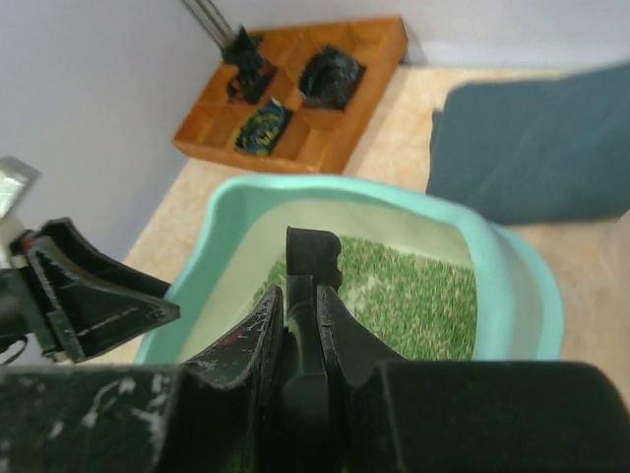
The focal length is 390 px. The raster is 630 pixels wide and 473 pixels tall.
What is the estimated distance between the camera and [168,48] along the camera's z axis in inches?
27.61

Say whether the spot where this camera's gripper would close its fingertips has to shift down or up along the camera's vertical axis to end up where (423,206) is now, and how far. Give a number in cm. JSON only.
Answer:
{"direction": "up", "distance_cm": 4.4}

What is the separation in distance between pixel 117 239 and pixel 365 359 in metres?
0.76

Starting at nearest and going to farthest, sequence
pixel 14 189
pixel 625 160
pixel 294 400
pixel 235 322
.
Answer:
1. pixel 294 400
2. pixel 14 189
3. pixel 625 160
4. pixel 235 322

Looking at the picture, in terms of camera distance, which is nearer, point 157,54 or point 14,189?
point 14,189

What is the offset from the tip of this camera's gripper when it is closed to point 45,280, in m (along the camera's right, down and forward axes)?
(-0.189, 0.009, 0.125)

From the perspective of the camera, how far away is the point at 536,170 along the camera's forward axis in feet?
1.24

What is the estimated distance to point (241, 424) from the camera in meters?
0.05

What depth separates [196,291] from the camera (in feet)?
1.26

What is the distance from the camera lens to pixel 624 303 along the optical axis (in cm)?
32.2

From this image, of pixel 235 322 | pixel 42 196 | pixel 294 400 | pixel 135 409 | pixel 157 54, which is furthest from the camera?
pixel 157 54

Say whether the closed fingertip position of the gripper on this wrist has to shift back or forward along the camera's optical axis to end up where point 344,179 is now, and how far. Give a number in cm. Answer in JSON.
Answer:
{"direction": "forward", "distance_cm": 16.1}

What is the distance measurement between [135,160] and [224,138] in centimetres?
18.6

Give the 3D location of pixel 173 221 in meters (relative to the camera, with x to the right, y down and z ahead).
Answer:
(-0.243, -0.032, 0.662)

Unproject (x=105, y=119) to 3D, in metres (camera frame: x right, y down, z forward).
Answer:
(-0.358, -0.206, 0.655)

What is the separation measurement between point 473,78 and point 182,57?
528mm

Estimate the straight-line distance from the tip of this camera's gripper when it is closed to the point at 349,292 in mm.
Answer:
301

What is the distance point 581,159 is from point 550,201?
0.05 m

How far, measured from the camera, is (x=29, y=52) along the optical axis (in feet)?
1.81

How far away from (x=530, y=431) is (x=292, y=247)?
0.15 m

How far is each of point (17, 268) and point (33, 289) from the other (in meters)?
0.02

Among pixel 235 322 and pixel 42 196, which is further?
pixel 42 196

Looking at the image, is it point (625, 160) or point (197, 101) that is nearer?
point (625, 160)

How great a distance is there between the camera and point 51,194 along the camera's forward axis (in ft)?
2.05

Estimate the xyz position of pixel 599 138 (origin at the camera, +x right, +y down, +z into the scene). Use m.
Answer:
(0.261, -0.093, 0.349)

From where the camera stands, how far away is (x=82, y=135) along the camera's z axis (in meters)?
0.64

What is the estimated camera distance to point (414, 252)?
417 millimetres
